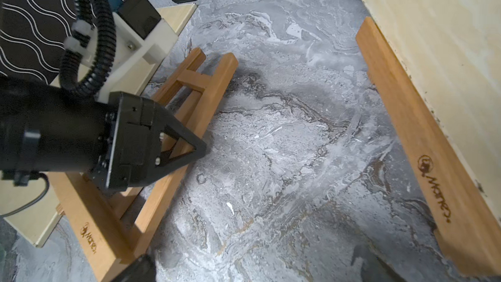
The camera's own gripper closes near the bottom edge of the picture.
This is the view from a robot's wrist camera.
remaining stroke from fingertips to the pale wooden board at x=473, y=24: 0.068 m.
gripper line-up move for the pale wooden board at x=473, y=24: 0.116 m right / 0.093 m up.
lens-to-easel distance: 0.180 m.
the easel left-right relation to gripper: Left.
